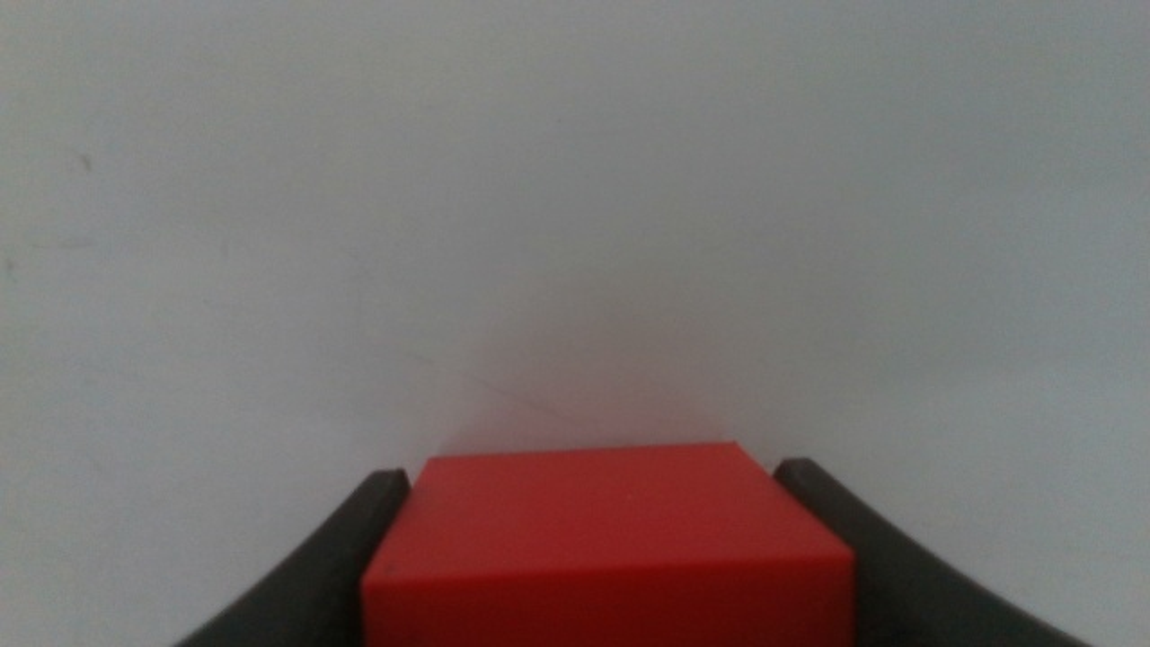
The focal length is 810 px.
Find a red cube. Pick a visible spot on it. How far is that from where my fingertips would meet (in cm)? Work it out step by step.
Where the fingertips would meet: pixel (609, 522), depth ≈ 11.9 cm
Red cube: pixel (629, 547), depth ≈ 9.1 cm
Forward = object depth - fingertip depth = 9.1 - 11.9 = -2.8 cm
Right of the fingertips ≈ 0.1 cm
Down from the fingertips ≈ -0.4 cm
Total distance = sqrt(forward^2 + right^2 + down^2) = sqrt((-2.8)^2 + 0.1^2 + (-0.4)^2) = 2.8 cm
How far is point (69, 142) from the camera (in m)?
0.129
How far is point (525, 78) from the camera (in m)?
0.132
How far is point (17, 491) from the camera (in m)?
0.131
